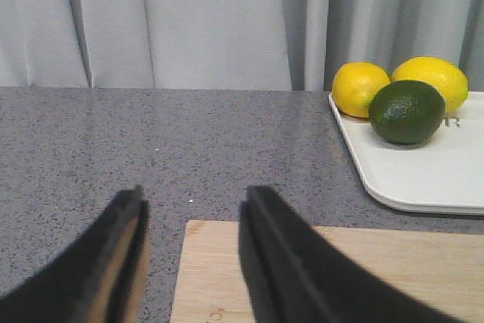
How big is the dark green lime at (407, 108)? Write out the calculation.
Physical size ≈ 6.8 cm
Opposite edges: (407, 79), (407, 145)
Apparent size = 145 - 79 = 66 px
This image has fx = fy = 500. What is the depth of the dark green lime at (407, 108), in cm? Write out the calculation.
Distance = focal length · physical size / apparent size = 500 · 6.8 / 66 = 51.5 cm
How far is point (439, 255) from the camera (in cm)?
34.6
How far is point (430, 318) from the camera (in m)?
0.067
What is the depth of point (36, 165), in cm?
50.0
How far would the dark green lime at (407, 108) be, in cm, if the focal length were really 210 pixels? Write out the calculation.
Distance = focal length · physical size / apparent size = 210 · 6.8 / 66 = 21.6 cm
